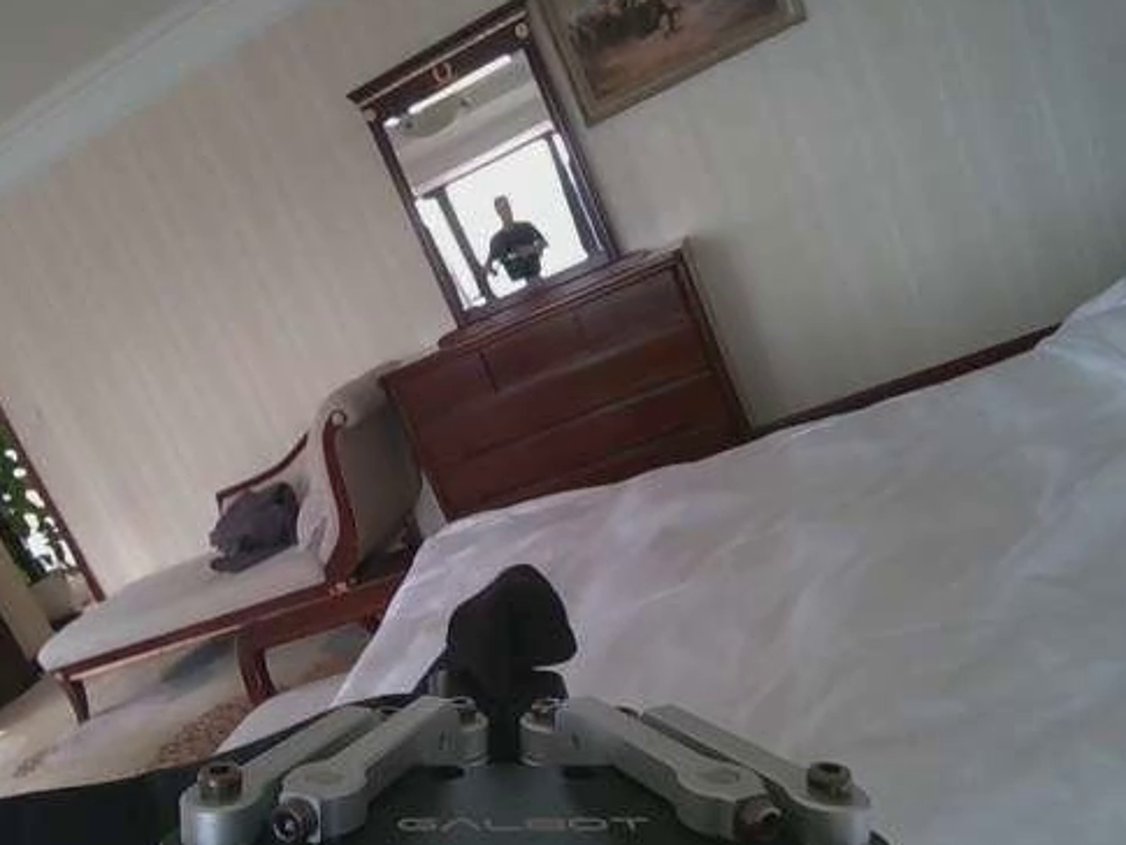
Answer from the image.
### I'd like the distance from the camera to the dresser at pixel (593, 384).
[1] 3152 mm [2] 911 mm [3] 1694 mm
1

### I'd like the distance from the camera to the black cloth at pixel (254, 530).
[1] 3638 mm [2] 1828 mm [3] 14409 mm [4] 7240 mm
1

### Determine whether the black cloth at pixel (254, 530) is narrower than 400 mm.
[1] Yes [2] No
1

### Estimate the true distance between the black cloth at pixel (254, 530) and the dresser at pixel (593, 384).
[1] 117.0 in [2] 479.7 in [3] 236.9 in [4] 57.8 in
4

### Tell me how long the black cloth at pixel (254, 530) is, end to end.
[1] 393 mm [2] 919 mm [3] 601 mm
1

